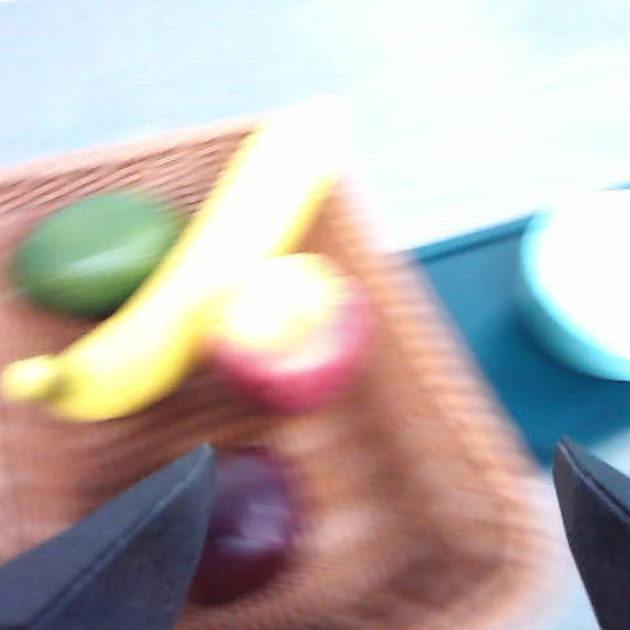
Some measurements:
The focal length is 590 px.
Please determine how far apart the green fruit seen at (92, 252) and the banana seen at (133, 360) are. (Unit: millimetres)
=> 66 millimeters
Let's figure out how wide the green fruit seen at (92, 252) is. (Unit: millimetres)
=> 73 millimeters
